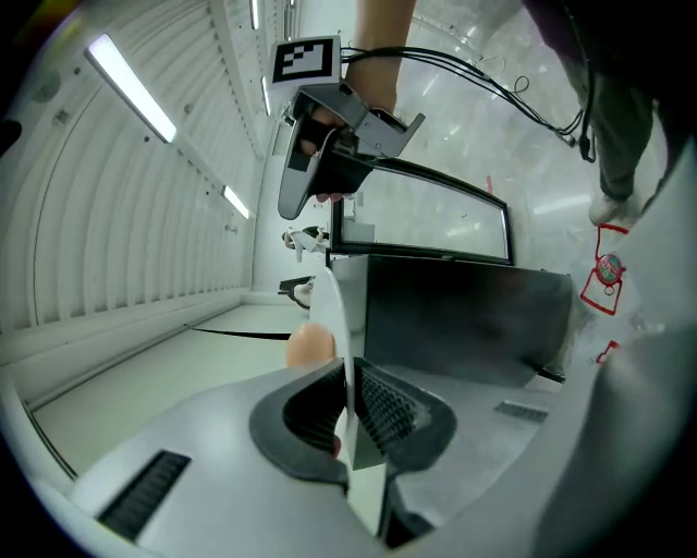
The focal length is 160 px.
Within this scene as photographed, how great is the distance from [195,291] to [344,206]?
2.580 meters

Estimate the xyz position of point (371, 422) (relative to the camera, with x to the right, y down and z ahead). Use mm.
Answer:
(14, 87, 79)

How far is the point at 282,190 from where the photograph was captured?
0.162 metres

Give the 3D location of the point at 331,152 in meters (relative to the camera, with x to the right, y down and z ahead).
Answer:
(-0.019, -0.141, 0.158)

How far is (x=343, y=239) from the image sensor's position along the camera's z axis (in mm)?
578

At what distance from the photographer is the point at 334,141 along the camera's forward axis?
0.484 feet

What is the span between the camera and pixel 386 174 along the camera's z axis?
0.600m

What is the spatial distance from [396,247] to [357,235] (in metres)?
0.152

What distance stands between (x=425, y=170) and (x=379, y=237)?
1.248 ft

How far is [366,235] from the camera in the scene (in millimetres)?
607

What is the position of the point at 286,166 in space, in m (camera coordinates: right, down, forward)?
(-0.064, -0.115, 0.145)

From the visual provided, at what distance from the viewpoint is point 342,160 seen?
17.0 cm

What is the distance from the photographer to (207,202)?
6.759 feet

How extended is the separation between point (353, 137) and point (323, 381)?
0.220m

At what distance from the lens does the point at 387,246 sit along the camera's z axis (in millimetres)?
586

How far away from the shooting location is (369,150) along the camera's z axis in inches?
5.95
